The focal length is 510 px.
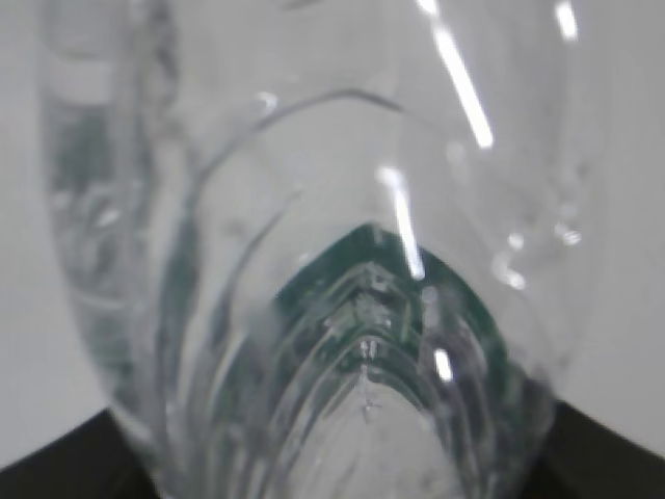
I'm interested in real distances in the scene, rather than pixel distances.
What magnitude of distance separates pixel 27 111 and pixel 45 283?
0.335 feet

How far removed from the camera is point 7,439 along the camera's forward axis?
311 mm

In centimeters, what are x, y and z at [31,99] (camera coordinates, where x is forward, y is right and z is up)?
(28.7, -16.9, 7.4)

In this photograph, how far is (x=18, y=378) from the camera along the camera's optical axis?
1.009ft

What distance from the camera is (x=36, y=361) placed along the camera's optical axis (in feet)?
1.042

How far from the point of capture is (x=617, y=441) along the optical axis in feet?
0.234

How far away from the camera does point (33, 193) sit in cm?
28.7

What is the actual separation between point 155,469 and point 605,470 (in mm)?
59

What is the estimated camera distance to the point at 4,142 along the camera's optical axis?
26.4 centimetres

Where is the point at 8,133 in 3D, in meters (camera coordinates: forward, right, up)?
(0.264, -0.168, 0.050)

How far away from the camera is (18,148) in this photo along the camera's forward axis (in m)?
0.271

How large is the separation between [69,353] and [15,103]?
166 mm

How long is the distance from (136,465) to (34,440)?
33.1 cm

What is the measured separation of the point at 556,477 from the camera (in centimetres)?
6.2

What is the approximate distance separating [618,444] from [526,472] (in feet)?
0.044

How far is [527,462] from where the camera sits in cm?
7.0

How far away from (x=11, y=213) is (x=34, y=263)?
1.39 inches

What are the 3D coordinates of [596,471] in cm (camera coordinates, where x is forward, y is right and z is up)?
(6.3, 3.2, -2.9)
